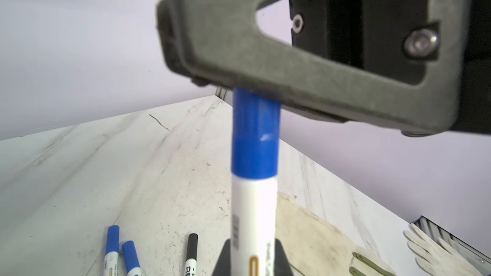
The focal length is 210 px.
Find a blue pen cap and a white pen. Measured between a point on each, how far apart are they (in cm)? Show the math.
Blue pen cap: pixel (255, 135), depth ≈ 5.2 cm
White pen: pixel (254, 207), depth ≈ 5.5 cm
Difference across the image ≈ 1.7 cm
Depth difference = 5.5 − 5.2 = 0.3 cm
Straight-line distance = √(difference across the image² + depth difference²) = √(1.7² + 0.3²) = 1.7 cm
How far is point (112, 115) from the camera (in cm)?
48.0
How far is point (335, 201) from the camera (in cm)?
50.7
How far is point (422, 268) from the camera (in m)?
0.429
